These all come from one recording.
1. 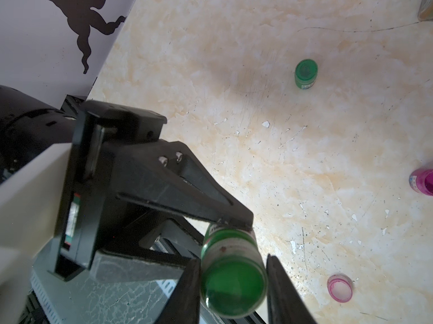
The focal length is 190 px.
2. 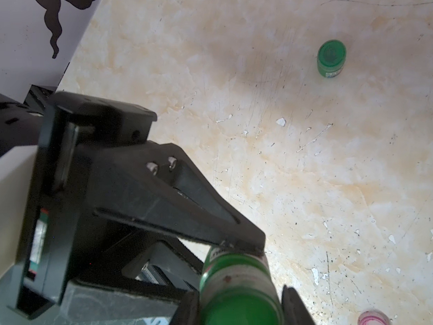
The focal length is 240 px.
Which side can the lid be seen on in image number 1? right
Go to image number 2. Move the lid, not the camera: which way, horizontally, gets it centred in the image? left
